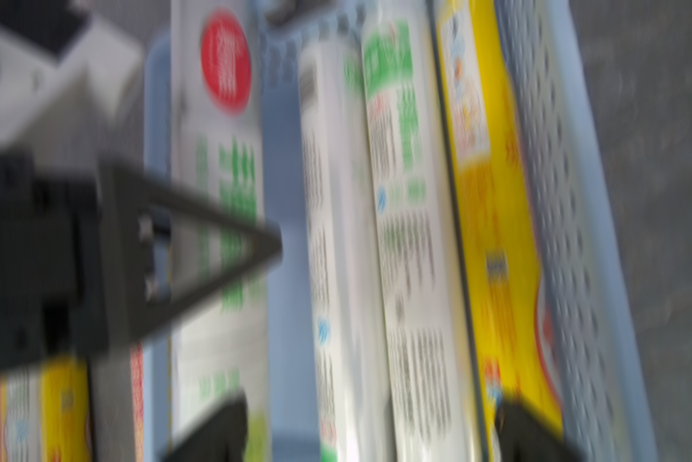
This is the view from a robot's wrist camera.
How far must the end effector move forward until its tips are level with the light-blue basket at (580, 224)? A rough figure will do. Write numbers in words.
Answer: four centimetres
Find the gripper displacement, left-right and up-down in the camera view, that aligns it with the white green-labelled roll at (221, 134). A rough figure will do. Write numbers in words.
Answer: left: eight centimetres, up: seven centimetres
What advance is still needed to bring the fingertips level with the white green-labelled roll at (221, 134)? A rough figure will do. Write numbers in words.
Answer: nine centimetres
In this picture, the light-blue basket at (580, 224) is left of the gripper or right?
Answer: right
